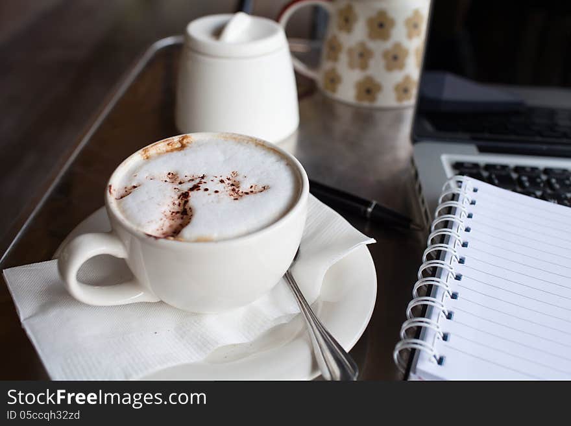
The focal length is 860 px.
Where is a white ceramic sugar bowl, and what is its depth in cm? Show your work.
Position in the image: (236, 78)
Edges: (197, 19), (279, 141)
Size in the image = sqrt((279 - 197)^2 + (141 - 19)^2) = 147 px
Actual size ≈ 10.1 cm
Distance from the camera = focal length * actual size / size in the image = 860 * 10.1 / 147 = 59.1 cm
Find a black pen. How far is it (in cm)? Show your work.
Position in the image: (361, 207)
Edges: (309, 187), (422, 229)
Size in the image = sqrt((422 - 309)^2 + (229 - 187)^2) = 121 px
Actual size ≈ 7.6 cm
Distance from the camera = focal length * actual size / size in the image = 860 * 7.6 / 121 = 54.0 cm
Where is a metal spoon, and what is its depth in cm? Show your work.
Position in the image: (322, 339)
Edges: (286, 272), (344, 379)
Size in the image = sqrt((344 - 286)^2 + (379 - 272)^2) = 122 px
Actual size ≈ 5.8 cm
Distance from the camera = focal length * actual size / size in the image = 860 * 5.8 / 122 = 40.9 cm
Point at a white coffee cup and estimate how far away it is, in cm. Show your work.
Position in the image: (188, 260)
Edges: (61, 275), (299, 240)
Size in the image = sqrt((299 - 61)^2 + (275 - 240)^2) = 241 px
Actual size ≈ 11.6 cm
Distance from the camera = focal length * actual size / size in the image = 860 * 11.6 / 241 = 41.4 cm
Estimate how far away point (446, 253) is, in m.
0.455
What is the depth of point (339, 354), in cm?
40.7
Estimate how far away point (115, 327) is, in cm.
42.5
